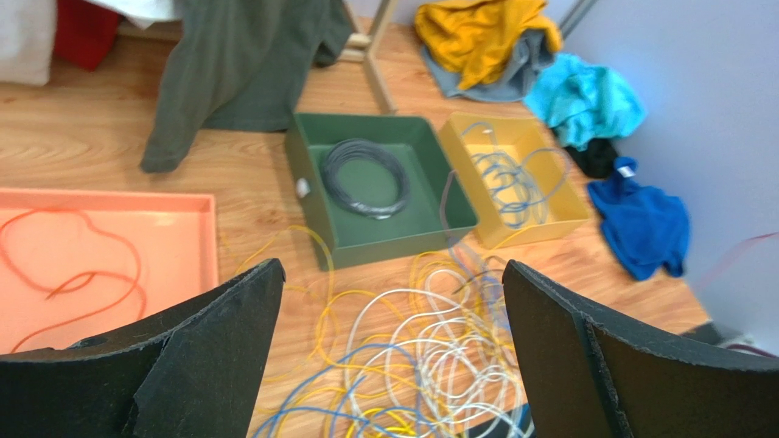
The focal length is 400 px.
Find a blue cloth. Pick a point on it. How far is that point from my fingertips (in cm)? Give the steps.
Where the fingertips would meet: pixel (393, 273), depth ~ 14.9 cm
Blue cloth: pixel (645, 225), depth ~ 66.3 cm
Ahead = object depth - fingertip depth = 66.3 - 14.9 = 51.4 cm
Right of the fingertips ~ 42.5 cm
Down from the fingertips ~ -1.3 cm
Total distance = sqrt(ahead**2 + right**2 + down**2) = sqrt(51.4**2 + 42.5**2 + (-1.3)**2) = 66.7 cm
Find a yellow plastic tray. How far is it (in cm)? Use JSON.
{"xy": [518, 134], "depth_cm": 68.0}
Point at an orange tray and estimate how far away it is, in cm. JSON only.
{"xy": [166, 222], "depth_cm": 39.3}
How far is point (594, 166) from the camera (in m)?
0.756
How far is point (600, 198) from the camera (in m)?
0.721
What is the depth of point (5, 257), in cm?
32.6
